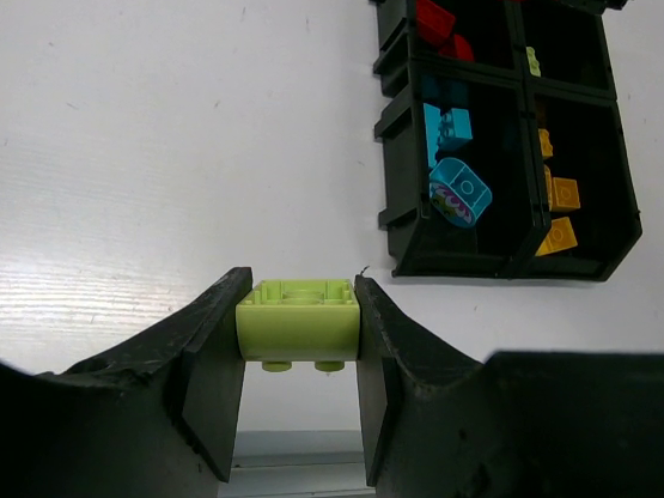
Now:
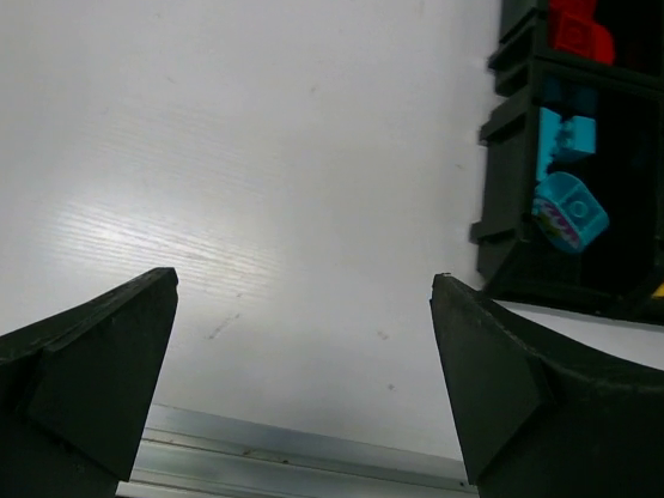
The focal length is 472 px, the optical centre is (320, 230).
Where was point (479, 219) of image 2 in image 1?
[384, 207]
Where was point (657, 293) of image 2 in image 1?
[539, 252]
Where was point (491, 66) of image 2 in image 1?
[376, 72]
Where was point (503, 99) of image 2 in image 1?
[390, 100]
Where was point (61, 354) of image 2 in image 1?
on the gripper
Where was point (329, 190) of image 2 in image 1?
[245, 197]
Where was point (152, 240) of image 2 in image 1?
[72, 266]
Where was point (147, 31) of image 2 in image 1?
[41, 60]
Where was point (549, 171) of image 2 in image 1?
[438, 158]
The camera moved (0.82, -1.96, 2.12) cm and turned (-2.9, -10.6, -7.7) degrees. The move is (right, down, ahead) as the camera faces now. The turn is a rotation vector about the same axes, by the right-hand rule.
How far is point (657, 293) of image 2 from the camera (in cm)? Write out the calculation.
Same point in image 1: (539, 252)
Lens distortion: small
Corrected for the turn = (539, 252) rotated by (2.9, 10.6, 7.7) degrees = (651, 268)
Shift in y = 268 − 293 = -25 px
Pixels from centre = 268 − 230 = 38 px
Depth = (focal length × move down − pixels from centre × move ahead) ÷ shift = (472 × (-1.96) − 38 × 2.12) ÷ (-25) = (-925.12 − 80.56) ÷ (-25) = -1005.68 ÷ (-25) = 40.2 cm
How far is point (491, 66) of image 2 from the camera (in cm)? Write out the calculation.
Same point in image 1: (376, 72)
Lens distortion: small
Corrected for the turn = (376, 72) rotated by (2.9, 10.6, 7.7) degrees = (493, 53)
Shift in y = 53 − 66 = -13 px
Pixels from centre = 53 − 230 = -177 px
Depth = (focal length × move down − pixels from centre × move ahead) ÷ shift = (472 × (-1.96) − (-177) × 2.12) ÷ (-13) = (-925.12 − (-375.24)) ÷ (-13) = -549.88 ÷ (-13) = 42.3 cm
